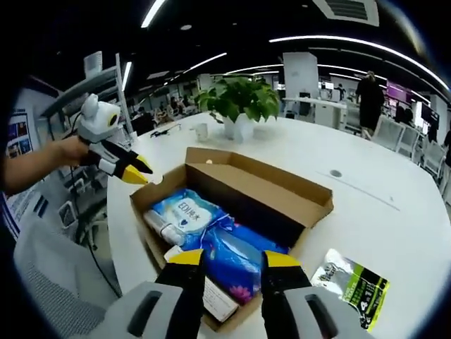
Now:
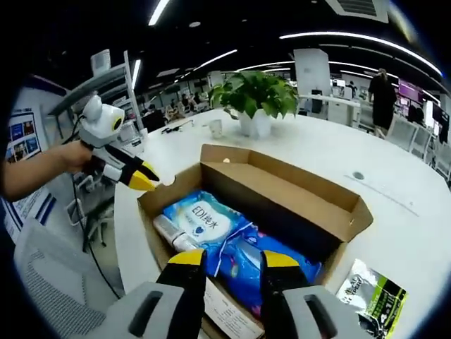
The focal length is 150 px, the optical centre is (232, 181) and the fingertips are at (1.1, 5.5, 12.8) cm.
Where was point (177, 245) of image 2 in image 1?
[165, 234]
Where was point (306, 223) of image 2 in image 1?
[277, 214]
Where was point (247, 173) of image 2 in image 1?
[227, 172]
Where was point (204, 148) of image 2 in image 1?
[189, 151]
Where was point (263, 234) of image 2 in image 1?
[238, 224]
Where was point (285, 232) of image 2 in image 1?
[258, 221]
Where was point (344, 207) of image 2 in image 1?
[316, 201]
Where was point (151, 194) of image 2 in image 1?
[142, 192]
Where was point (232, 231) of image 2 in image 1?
[211, 221]
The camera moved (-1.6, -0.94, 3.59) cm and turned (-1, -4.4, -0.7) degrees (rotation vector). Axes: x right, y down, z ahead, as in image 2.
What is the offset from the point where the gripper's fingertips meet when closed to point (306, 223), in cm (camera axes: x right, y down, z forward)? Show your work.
Same point in image 1: (277, 214)
Lens distortion: too large to triangulate
Estimated depth ≈ 15.1 cm
Right of the camera ≈ 8.4 cm
Down from the camera ≈ 4.8 cm
Offset = (right, down, depth) − fingertips = (8.4, 4.8, 15.1) − (1.1, 5.5, 12.8) = (7.3, -0.7, 2.3) cm
If I closed now, would that point be between the fingertips? no
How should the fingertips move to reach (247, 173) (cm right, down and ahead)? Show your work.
Same point in image 1: (227, 172)
Lens distortion: small
Corrected for the turn = (227, 172) rotated by (1, 4.4, 0.7) degrees = (239, 169)
Parallax in x = 239 − 247 = -8 px, too small to triangulate
Estimated depth ≈ 30.5 cm
Right of the camera ≈ 3.2 cm
Down from the camera ≈ -1.6 cm
Offset = (right, down, depth) − fingertips = (3.2, -1.6, 30.5) − (1.1, 5.5, 12.8) = (2.1, -7.1, 17.7) cm
If I closed now, would that point be between the fingertips? no
